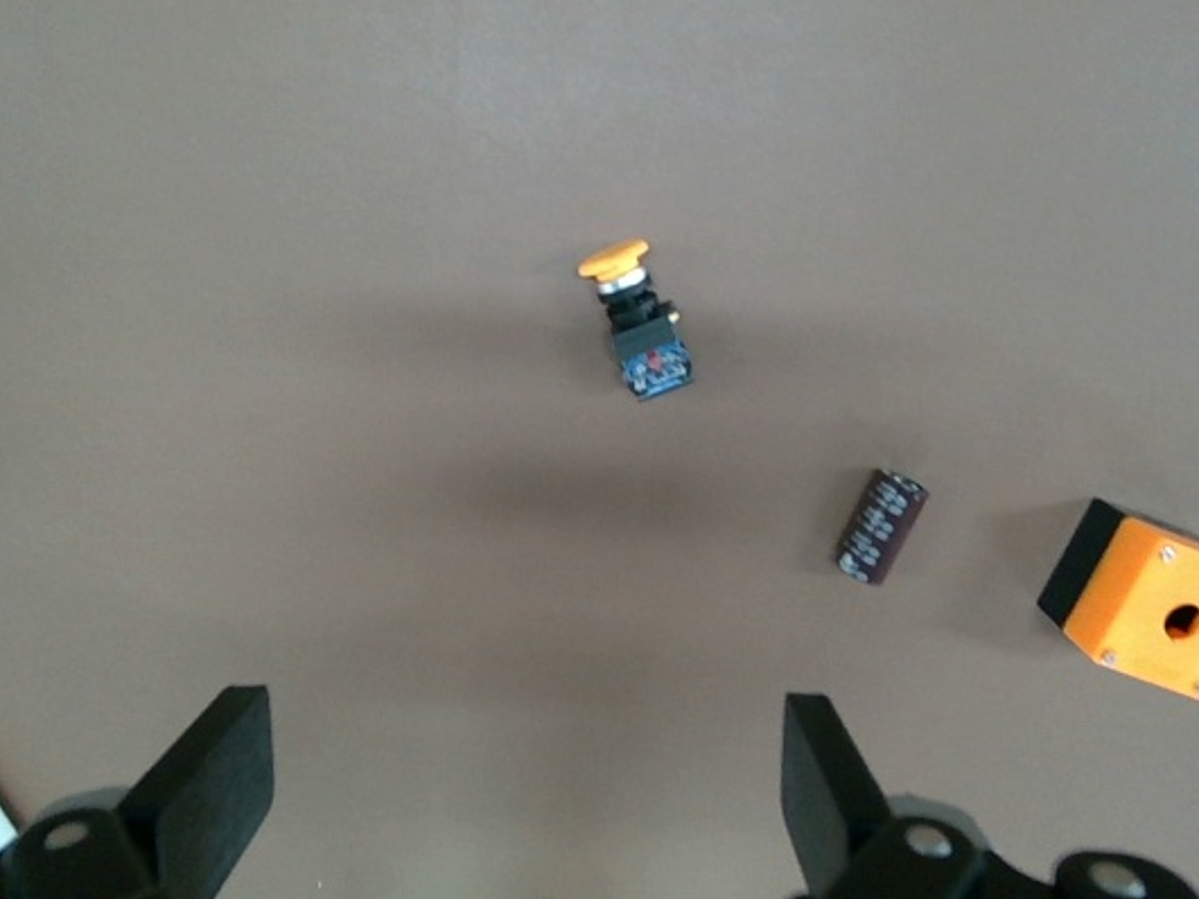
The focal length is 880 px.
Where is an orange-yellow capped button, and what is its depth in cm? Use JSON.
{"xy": [640, 326], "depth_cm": 46.1}
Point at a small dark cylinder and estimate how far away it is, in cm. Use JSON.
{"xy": [884, 527], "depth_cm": 49.0}
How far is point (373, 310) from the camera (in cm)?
48.4
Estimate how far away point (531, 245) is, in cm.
47.5
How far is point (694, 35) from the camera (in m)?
0.45
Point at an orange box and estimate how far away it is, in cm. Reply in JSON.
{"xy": [1159, 601], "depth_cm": 46.2}
